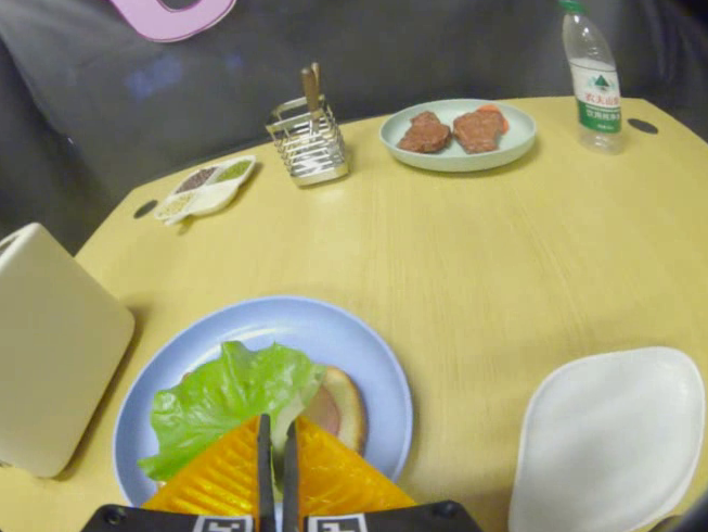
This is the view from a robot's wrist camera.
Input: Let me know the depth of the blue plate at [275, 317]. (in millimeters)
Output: 256
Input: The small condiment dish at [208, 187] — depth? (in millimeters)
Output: 537
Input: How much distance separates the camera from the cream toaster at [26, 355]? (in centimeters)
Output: 17.7
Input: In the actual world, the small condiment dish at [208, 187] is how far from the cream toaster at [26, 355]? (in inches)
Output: 16.8
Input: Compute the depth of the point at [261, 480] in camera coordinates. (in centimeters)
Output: 8.6
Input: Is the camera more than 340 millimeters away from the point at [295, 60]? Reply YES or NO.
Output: YES.
